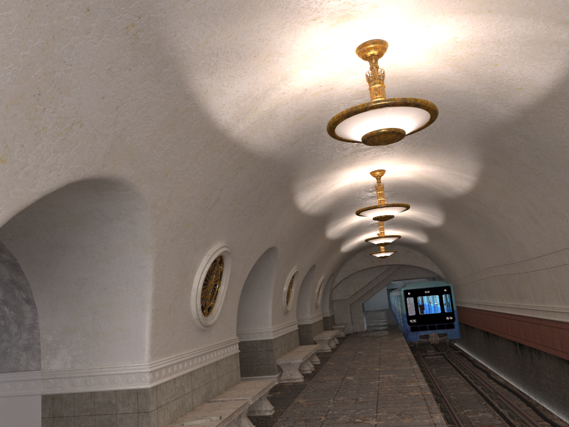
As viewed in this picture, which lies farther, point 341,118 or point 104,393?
point 104,393

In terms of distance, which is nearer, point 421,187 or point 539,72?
point 539,72

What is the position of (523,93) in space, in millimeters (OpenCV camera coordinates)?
(2471, -1237, 5091)

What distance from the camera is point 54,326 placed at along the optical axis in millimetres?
5523

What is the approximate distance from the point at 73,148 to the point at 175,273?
2666mm

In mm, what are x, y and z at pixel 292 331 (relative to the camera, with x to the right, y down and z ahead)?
(219, 3211, 13400)

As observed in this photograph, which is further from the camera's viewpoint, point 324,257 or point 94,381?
point 324,257

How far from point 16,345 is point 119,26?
13.8 feet

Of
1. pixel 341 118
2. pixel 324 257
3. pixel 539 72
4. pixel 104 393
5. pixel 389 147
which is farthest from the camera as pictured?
pixel 324 257

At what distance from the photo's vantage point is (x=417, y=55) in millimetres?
4835

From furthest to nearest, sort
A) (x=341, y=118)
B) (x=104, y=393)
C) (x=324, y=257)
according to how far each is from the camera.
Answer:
1. (x=324, y=257)
2. (x=104, y=393)
3. (x=341, y=118)

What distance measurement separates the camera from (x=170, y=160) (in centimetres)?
460

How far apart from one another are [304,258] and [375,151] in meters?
6.03

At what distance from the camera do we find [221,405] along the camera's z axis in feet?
20.8

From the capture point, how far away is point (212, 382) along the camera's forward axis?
7040 millimetres

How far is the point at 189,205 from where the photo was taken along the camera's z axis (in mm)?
5484

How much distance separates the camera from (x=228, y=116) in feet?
15.8

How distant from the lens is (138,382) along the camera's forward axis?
5250mm

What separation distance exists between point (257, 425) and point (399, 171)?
517cm

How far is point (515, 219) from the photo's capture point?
8952 mm

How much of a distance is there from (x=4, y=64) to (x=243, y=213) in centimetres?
472

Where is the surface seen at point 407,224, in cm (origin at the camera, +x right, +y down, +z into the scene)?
(402, 37, 1616)

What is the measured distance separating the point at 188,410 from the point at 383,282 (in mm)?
20272
